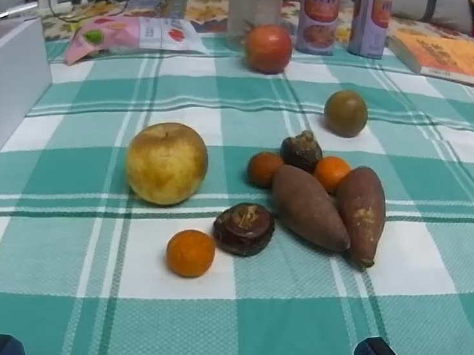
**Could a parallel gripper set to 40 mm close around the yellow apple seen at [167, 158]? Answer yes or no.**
No.

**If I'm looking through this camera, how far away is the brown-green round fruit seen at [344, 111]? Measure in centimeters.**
37.5 cm.

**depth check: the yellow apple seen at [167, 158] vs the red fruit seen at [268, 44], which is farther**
The red fruit.

